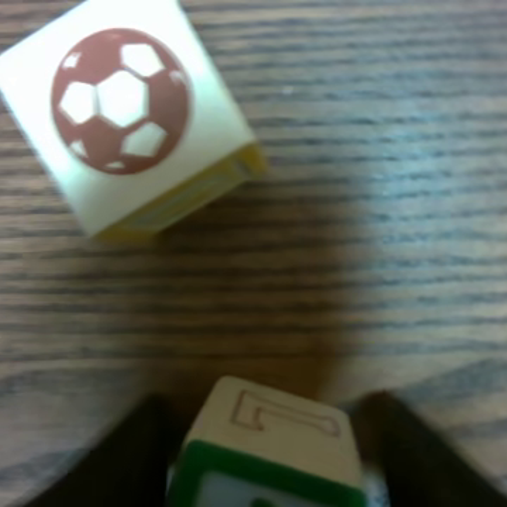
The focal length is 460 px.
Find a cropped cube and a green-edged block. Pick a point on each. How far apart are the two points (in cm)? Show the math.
Cropped cube: at (128, 117), depth ≈ 6.7 cm
Green-edged block: at (226, 478), depth ≈ 6.7 cm
Offset in the image plane ≈ 5.5 cm
Depth offset = 6.7 − 6.7 = 0.0 cm
Total distance = √(offset in the image plane² + depth offset²) = √(5.5² + 0.0²) = 5.5 cm
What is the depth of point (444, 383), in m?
0.098
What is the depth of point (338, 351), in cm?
9.8
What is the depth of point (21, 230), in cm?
9.8
